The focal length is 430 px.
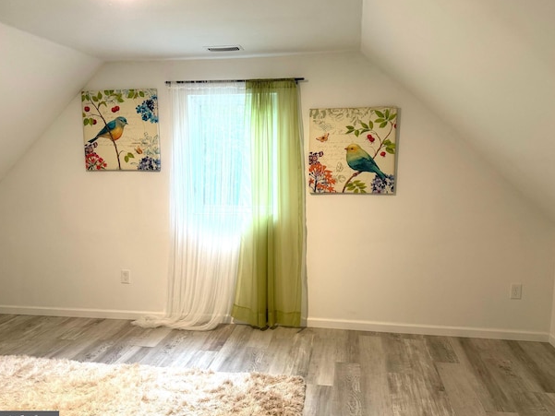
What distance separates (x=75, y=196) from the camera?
3785 millimetres

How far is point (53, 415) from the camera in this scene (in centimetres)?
228

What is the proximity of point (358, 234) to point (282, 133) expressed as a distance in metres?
1.02

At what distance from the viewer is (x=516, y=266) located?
10.7ft

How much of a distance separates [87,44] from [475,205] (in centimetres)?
312

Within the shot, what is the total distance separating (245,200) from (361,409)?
180 centimetres

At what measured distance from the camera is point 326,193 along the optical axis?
11.3 feet

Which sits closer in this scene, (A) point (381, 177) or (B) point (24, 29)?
(B) point (24, 29)

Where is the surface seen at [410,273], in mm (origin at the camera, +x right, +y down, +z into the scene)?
(1066, 525, 3405)

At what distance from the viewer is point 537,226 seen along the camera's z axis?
3210 millimetres

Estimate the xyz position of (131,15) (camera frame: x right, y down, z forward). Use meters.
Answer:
(-0.83, -1.09, 2.45)

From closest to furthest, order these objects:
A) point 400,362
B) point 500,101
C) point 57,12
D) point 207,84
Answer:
point 500,101 < point 57,12 < point 400,362 < point 207,84

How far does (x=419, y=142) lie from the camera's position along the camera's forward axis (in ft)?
10.8

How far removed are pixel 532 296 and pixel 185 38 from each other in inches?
125

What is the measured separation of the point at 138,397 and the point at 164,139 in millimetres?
2025

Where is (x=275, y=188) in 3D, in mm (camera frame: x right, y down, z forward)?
(-14, -156, 3456)

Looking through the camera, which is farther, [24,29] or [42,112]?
[42,112]

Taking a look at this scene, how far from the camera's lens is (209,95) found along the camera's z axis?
11.5 ft

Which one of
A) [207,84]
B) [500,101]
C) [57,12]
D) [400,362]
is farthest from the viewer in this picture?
[207,84]

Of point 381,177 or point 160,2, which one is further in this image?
point 381,177

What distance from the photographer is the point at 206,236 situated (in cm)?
359

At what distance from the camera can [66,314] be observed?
3.87m

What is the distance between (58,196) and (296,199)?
2.12 meters
